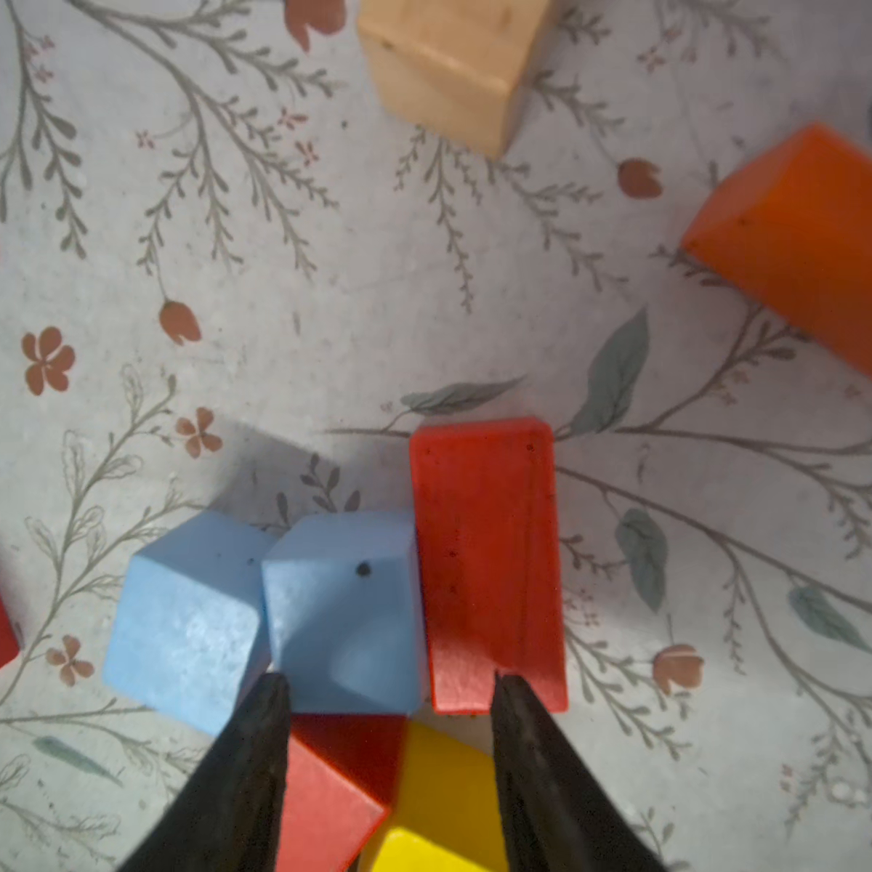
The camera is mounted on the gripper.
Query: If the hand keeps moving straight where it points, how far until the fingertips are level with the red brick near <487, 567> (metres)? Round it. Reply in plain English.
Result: Along the gripper's pointing direction, the red brick near <487, 567> lies ahead of the fingertips by 0.02 metres.
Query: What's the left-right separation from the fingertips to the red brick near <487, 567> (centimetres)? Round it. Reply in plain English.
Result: In the left-right direction, the red brick near <487, 567> is displaced from the claw by 2 centimetres right.
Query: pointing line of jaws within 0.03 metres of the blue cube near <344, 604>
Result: Yes.
